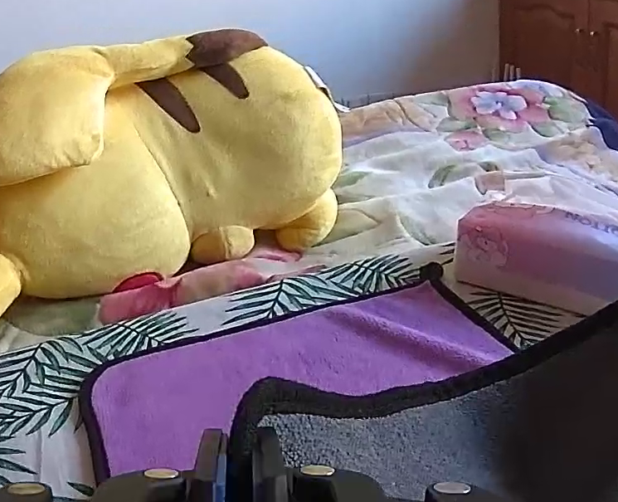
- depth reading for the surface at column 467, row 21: 176.2cm
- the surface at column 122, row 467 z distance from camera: 31.2cm
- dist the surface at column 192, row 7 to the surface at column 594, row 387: 145.3cm
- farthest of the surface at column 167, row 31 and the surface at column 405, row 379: The surface at column 167, row 31
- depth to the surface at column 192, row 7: 144.6cm
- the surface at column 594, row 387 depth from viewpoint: 21.4cm
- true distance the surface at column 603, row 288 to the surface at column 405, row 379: 17.7cm
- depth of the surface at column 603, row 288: 42.7cm
